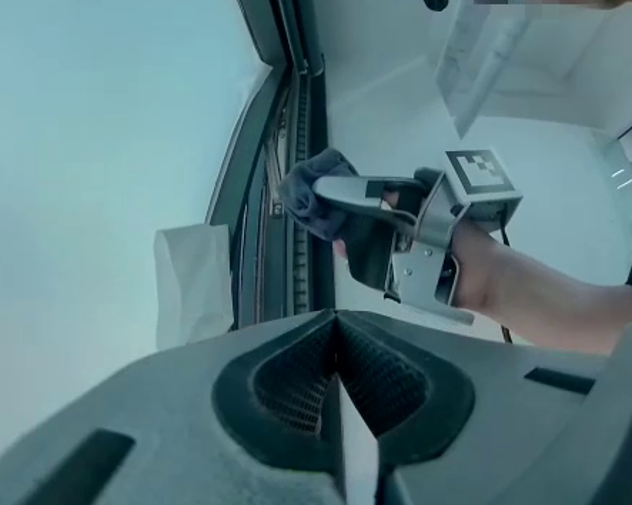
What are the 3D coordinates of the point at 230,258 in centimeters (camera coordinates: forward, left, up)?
(27.7, 11.1, -1.1)

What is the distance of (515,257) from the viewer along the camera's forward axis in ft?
0.468

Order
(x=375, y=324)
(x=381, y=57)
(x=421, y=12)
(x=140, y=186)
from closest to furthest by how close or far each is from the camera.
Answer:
(x=375, y=324), (x=140, y=186), (x=421, y=12), (x=381, y=57)

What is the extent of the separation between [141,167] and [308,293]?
0.240 m

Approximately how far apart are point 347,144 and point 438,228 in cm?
27.5

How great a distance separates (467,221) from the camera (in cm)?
15.8

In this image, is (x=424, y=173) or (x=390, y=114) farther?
(x=390, y=114)

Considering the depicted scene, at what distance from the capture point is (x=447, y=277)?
0.162 meters

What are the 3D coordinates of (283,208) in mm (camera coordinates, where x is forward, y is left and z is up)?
(303, 48, 61)

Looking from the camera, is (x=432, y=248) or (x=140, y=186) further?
(x=140, y=186)

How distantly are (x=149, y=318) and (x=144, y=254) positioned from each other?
70 millimetres

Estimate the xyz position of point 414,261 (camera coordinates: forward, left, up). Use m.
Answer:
(0.161, -0.077, -0.009)

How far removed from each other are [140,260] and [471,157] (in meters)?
0.342

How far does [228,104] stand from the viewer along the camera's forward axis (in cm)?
28.6

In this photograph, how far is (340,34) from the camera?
33.3 centimetres

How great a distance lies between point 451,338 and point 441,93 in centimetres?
50.0

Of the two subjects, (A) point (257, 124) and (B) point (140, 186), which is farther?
(A) point (257, 124)

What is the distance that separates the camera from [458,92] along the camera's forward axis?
0.672 meters

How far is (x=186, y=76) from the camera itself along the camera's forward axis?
191mm

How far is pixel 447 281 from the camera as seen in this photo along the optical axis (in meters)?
0.161

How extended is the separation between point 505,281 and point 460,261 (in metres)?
0.045

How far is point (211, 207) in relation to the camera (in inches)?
11.45

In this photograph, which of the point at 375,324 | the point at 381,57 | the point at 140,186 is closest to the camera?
the point at 375,324
